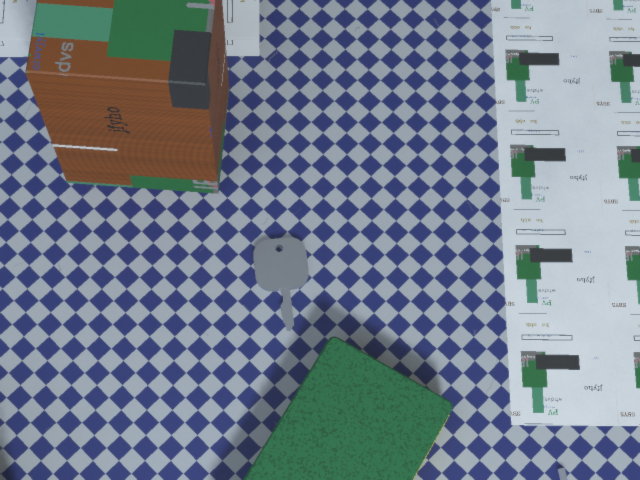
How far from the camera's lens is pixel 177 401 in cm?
68.7

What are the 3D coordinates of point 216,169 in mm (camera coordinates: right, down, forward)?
(-53, -36, 700)

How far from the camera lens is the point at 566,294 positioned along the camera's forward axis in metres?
0.711

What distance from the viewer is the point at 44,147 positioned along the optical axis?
73.3cm

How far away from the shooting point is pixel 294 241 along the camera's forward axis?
0.714 meters

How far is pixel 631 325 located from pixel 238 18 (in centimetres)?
26.5

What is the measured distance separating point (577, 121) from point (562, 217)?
5.8 cm

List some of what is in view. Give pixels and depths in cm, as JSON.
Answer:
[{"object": "key", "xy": [281, 270], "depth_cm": 70.8}]

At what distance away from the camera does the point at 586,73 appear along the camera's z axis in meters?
0.757

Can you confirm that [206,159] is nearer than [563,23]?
Yes

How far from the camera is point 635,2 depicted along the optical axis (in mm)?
774

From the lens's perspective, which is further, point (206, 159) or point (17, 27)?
point (17, 27)

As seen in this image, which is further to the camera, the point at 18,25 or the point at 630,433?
the point at 18,25

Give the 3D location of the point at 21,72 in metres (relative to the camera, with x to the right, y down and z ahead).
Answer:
(-0.163, -0.092, 0.749)

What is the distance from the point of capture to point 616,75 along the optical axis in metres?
0.757

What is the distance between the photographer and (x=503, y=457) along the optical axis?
0.681 m

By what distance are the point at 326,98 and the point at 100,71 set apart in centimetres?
17.2

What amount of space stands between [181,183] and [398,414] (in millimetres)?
168
